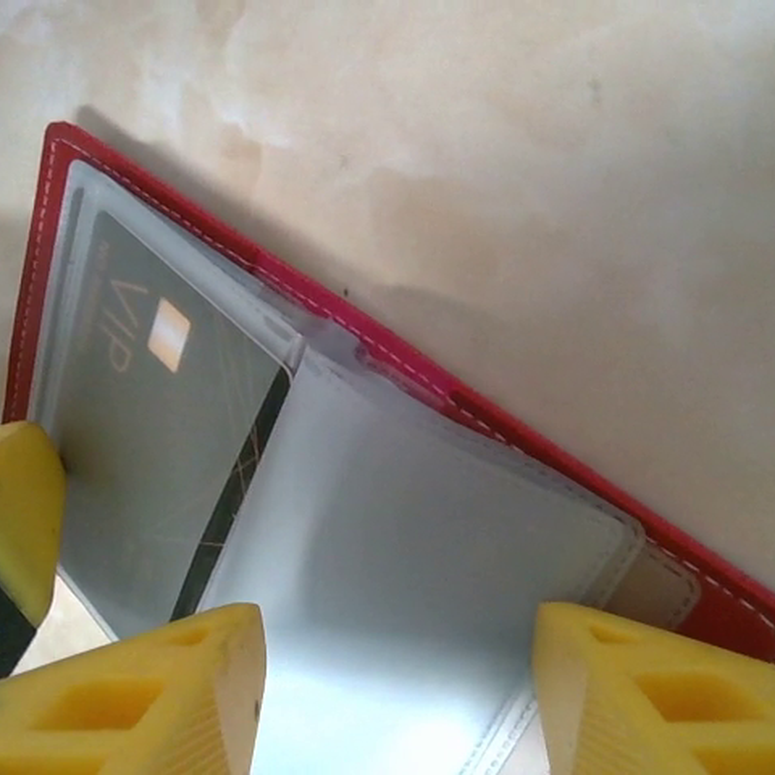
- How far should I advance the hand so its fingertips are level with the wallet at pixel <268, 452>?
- approximately 2 centimeters
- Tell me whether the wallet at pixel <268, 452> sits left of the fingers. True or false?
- true
